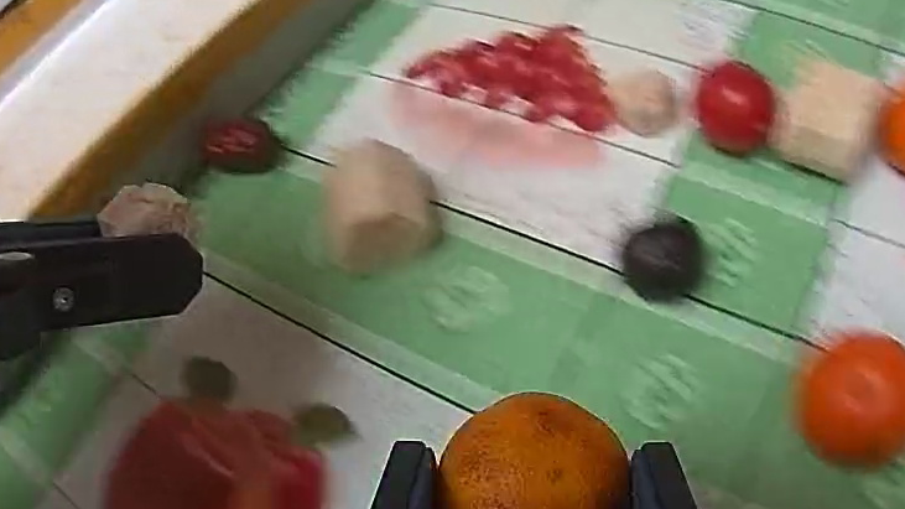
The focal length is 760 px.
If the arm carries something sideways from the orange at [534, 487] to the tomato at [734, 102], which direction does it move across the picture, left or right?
Right.

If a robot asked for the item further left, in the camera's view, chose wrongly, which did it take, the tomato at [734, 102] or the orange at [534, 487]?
The tomato.

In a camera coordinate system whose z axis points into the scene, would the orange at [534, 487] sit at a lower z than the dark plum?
Yes.

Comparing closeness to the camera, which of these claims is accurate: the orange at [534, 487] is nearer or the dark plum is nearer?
The orange is nearer.

